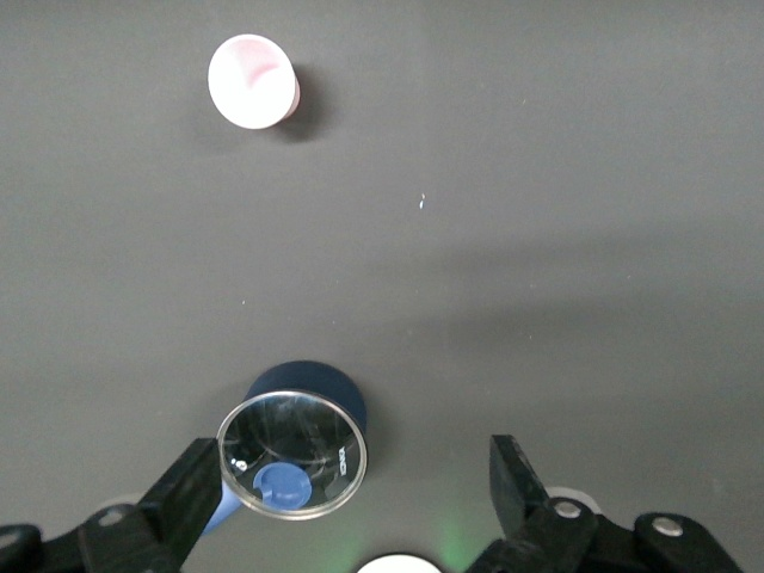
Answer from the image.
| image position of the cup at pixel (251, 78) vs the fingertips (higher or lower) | higher |
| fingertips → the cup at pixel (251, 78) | 40.3 centimetres |
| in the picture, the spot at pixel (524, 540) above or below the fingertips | below |
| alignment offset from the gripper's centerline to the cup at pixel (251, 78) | 11.9 centimetres left, 24.2 centimetres up |
